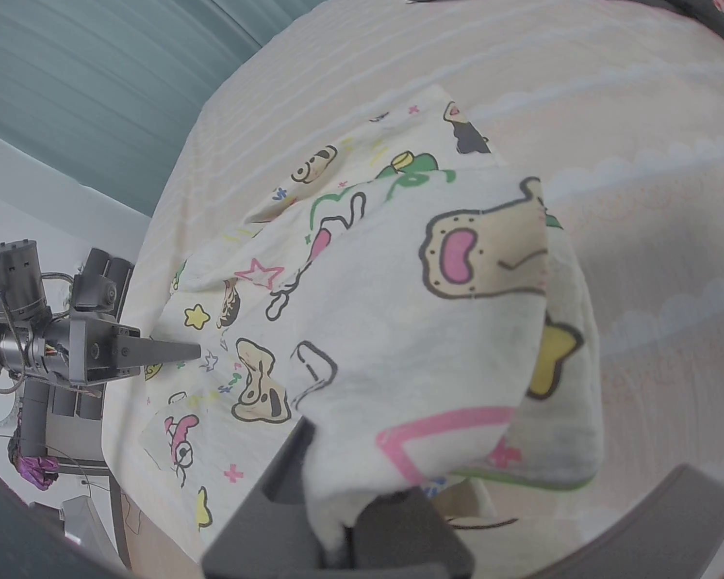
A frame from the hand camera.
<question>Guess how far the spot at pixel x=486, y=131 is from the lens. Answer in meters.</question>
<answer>0.138</answer>
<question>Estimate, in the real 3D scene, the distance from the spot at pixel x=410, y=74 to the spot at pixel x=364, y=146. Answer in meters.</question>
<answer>0.103</answer>
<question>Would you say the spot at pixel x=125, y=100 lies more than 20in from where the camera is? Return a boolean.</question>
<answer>true</answer>
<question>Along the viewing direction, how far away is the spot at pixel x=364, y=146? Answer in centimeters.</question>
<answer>18.1</answer>
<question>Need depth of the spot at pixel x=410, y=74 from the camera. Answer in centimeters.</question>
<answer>19.2</answer>
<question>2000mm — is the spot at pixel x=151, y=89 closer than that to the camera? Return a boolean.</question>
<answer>true</answer>
